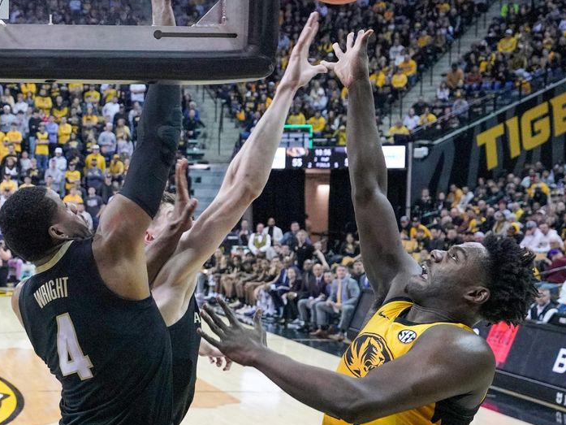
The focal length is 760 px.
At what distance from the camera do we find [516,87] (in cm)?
1729

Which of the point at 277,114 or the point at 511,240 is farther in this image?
the point at 277,114

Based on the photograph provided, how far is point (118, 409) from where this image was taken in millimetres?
2515

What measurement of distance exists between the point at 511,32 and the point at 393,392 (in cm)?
1843

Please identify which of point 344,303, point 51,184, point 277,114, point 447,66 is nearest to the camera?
point 277,114

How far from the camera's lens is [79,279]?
7.94 ft

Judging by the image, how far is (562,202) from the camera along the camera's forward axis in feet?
41.7

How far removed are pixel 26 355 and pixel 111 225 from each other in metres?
7.46

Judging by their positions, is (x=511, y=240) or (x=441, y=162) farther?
(x=441, y=162)

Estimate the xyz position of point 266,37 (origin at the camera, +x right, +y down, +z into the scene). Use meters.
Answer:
(-0.05, -0.53, 2.30)

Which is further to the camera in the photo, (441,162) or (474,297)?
(441,162)

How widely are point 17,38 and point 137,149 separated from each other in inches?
19.0

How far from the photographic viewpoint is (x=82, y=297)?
2420 mm

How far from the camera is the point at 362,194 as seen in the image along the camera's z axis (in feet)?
10.5

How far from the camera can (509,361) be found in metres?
8.13

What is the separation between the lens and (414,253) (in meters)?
13.1

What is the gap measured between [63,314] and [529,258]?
1.57m

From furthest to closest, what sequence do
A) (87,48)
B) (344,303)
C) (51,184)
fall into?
(51,184) → (344,303) → (87,48)

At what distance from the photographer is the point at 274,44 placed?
91.7 inches

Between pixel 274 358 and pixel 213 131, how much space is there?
53.4 ft

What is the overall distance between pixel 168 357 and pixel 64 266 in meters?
0.46

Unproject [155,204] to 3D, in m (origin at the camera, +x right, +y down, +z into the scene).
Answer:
(-0.40, -0.03, 2.38)

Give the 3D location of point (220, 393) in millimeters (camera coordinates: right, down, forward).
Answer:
(-634, 1836, 7722)
